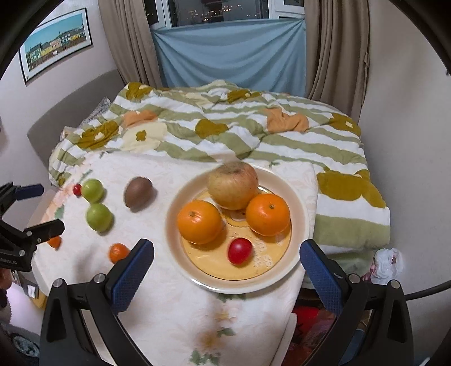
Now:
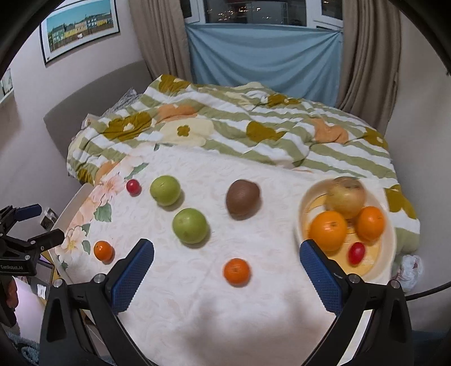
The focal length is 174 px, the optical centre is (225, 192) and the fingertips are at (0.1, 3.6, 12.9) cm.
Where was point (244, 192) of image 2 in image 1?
[136, 188]
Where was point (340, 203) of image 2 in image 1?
[213, 191]
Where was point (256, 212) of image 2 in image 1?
[149, 205]
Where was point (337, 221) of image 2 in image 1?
[198, 210]
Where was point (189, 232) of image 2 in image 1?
[93, 221]
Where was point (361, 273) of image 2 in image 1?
[246, 276]
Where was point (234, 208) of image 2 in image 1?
[127, 202]
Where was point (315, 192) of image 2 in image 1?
[205, 182]
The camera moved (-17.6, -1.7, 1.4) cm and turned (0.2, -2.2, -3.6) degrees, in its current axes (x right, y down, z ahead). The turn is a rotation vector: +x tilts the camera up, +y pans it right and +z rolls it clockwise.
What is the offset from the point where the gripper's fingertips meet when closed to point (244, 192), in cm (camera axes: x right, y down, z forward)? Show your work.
In image 1: (136, 188)
Lens distortion: too large to triangulate
Estimated depth: about 26.1 cm
Right of the camera = (x - centre x) * depth / focal length = (244 - 225) * 26.1 / 174 = 2.9 cm
Down from the camera = (y - centre y) * depth / focal length = (192 - 192) * 26.1 / 174 = 0.0 cm
Offset = (right, down, depth) - fingertips = (2.9, 0.0, 26.1) - (0.1, 3.6, 12.9) = (2.8, -3.6, 13.2) cm
If I closed now, would that point be between the fingertips? no
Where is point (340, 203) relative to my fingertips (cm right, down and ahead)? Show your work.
In image 1: (213, 191)
Lens distortion: too large to triangulate
Estimated depth: about 21.3 cm
Right of the camera: about 16.8 cm
Down from the camera: about 1.7 cm
Offset = (right, down, depth) - fingertips = (16.8, 1.7, 21.3) - (0.1, 3.6, 12.9) = (16.7, -1.9, 8.4) cm
If I closed now, would that point be between the fingertips? no
